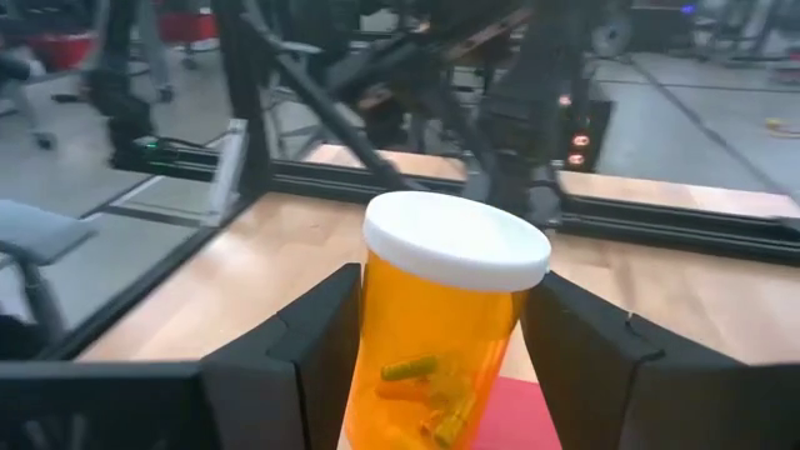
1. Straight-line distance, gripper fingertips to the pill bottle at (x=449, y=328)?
2.2 cm
